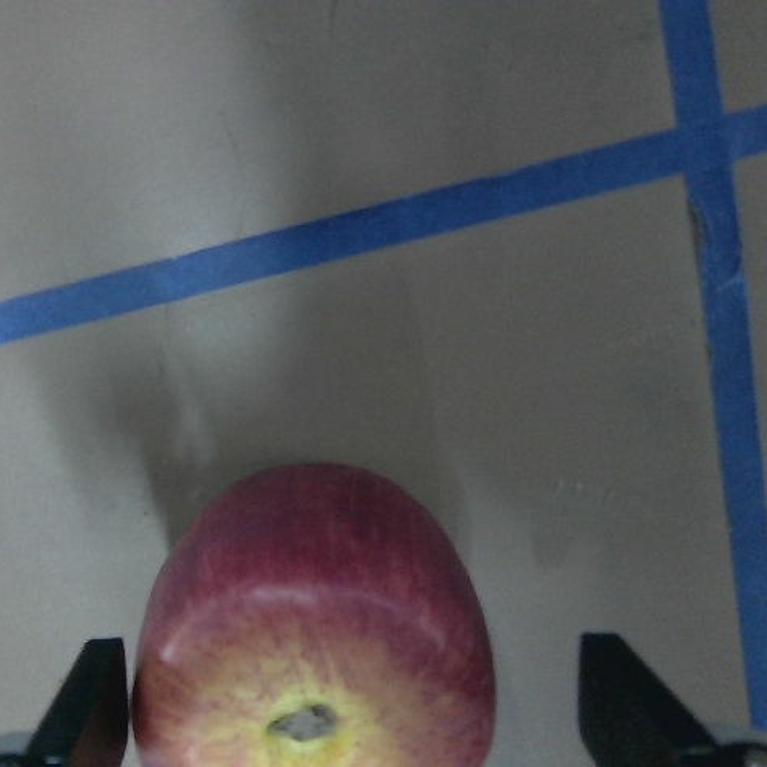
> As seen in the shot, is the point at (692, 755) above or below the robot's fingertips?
Below
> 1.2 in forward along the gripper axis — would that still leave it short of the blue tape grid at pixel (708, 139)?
No
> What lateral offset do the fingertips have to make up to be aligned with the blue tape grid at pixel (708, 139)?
Right by 78 mm
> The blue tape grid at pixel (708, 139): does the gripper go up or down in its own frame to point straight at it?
Up
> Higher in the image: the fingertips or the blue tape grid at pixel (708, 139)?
The blue tape grid at pixel (708, 139)
